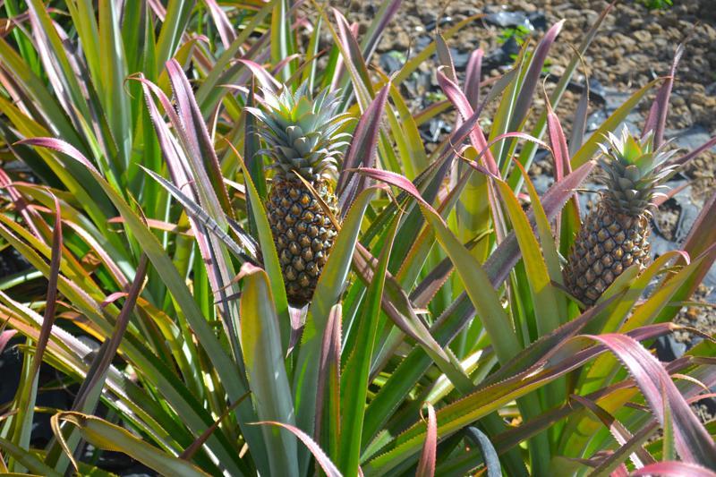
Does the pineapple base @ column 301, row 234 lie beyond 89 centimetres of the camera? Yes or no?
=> yes
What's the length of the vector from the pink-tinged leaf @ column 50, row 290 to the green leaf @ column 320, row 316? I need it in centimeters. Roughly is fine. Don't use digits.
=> thirty-one centimetres
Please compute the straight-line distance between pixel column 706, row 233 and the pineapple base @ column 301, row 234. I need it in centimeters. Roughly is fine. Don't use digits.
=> fifty-two centimetres
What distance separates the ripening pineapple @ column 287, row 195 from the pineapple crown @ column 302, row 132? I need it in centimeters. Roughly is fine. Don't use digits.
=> eight centimetres
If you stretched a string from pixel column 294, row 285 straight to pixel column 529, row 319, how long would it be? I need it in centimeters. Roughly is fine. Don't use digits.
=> thirty-one centimetres
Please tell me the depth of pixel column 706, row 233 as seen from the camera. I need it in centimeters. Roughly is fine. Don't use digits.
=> one hundred forty-one centimetres
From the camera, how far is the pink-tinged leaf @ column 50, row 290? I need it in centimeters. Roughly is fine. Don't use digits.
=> one hundred twenty-six centimetres
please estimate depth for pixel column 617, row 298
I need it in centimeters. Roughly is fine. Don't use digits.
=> one hundred twenty-nine centimetres
